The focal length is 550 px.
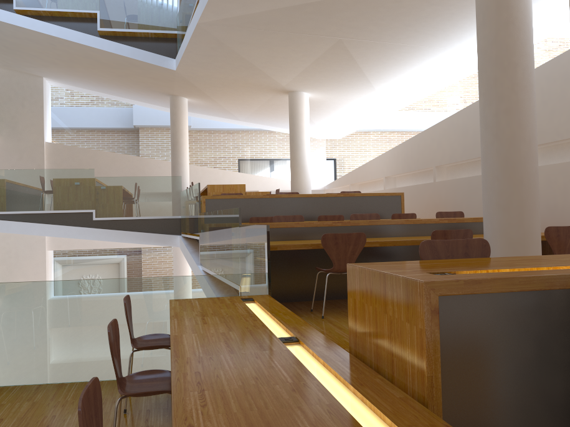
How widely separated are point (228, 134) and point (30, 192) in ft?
21.5

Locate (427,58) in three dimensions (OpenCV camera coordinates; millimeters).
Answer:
(2218, -2418, 8607)

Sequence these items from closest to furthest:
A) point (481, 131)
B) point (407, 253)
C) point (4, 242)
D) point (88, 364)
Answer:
point (88, 364)
point (481, 131)
point (407, 253)
point (4, 242)

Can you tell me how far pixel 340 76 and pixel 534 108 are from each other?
5.86 meters

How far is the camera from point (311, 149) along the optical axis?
16.0 meters

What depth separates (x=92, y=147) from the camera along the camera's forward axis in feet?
48.3

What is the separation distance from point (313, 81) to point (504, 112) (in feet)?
21.2

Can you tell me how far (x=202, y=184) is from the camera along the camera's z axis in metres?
15.1

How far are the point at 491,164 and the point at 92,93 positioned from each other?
12711 millimetres

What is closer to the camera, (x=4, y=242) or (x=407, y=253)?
(x=407, y=253)

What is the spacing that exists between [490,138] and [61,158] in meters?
12.4

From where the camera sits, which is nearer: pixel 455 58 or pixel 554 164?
pixel 554 164

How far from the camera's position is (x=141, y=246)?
14729mm

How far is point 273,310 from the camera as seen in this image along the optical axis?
11.6 feet

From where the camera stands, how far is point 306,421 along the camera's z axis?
5.26 feet

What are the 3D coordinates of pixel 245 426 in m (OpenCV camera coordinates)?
(-0.11, 0.60, 1.57)

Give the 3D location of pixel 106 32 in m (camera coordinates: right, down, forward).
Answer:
(-3.41, -3.46, 10.42)

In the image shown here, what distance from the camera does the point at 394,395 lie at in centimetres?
181

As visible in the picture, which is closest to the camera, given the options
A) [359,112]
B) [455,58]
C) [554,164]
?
[554,164]

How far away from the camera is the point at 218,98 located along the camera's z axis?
41.6 ft

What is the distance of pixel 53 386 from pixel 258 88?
838 centimetres

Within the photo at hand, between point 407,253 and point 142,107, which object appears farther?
point 142,107

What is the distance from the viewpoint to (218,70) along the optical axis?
10250 millimetres
